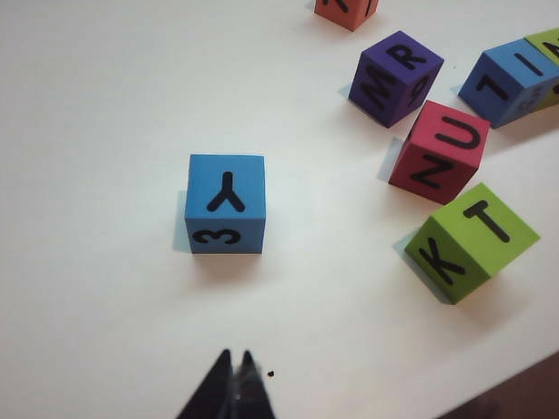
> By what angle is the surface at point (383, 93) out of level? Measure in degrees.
88
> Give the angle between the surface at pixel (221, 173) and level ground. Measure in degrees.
0
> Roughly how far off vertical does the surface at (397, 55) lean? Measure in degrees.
89
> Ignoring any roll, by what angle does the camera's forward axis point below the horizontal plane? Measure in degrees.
58
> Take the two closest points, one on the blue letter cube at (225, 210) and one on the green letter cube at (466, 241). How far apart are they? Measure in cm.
10.4
